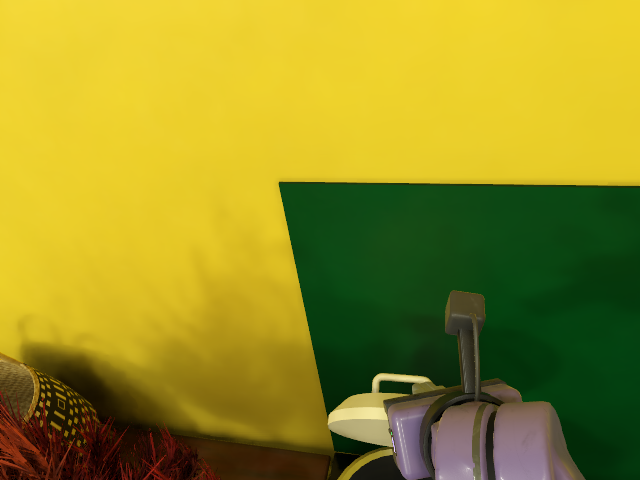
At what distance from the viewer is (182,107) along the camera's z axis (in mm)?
564

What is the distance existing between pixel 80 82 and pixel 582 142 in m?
0.514

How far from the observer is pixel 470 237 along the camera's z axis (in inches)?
23.35

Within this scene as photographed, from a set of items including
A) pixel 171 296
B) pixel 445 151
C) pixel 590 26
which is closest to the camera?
pixel 590 26

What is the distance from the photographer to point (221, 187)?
2.051ft

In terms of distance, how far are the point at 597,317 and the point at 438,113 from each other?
327 mm

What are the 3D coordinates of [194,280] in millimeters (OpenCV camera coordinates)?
(-176, 57, 745)

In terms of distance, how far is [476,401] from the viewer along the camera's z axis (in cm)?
34.5

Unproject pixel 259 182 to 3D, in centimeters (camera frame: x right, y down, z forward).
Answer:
(-6.9, -6.6, 60.9)

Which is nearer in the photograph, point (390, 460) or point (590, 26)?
point (590, 26)

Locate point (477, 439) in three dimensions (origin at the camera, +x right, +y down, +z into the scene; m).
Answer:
(0.081, 0.103, 0.274)

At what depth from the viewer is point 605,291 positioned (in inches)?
23.76

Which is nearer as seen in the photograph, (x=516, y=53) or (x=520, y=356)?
(x=516, y=53)

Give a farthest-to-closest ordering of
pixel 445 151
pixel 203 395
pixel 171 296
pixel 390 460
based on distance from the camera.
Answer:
pixel 203 395 → pixel 171 296 → pixel 390 460 → pixel 445 151

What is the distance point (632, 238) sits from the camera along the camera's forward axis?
1.808ft

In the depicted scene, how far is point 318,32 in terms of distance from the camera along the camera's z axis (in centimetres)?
48.3

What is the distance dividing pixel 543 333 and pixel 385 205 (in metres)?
0.271

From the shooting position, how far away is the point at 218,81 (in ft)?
1.757

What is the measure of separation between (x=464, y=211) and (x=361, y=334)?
0.833ft

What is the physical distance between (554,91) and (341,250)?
0.290 meters

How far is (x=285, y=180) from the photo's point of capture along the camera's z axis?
59.9 cm

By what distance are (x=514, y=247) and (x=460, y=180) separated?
4.15 inches
